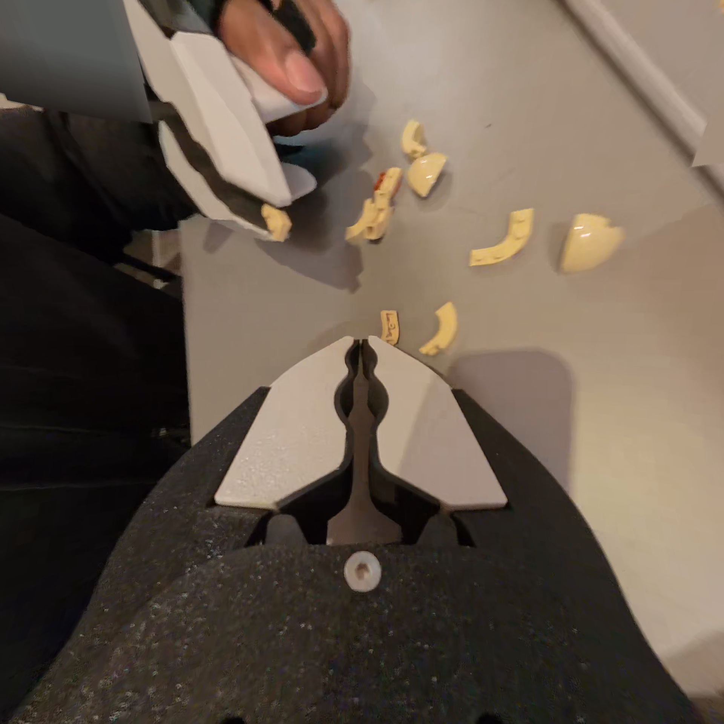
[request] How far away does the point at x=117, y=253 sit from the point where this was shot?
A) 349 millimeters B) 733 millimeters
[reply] A) 349 millimeters
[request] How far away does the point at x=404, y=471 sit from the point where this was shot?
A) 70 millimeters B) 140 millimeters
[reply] A) 70 millimeters
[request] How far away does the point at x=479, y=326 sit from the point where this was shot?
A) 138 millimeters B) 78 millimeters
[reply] A) 138 millimeters
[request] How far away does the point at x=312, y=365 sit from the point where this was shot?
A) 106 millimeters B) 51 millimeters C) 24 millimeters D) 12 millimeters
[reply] A) 106 millimeters
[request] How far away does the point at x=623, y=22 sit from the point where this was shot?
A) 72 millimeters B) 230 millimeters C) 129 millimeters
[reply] C) 129 millimeters
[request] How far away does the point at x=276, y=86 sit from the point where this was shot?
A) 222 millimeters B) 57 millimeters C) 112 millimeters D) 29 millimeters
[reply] C) 112 millimeters
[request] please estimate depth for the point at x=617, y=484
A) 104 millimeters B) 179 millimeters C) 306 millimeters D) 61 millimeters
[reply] A) 104 millimeters
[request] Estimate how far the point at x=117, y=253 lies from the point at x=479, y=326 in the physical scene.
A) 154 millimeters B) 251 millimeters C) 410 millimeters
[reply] C) 410 millimeters
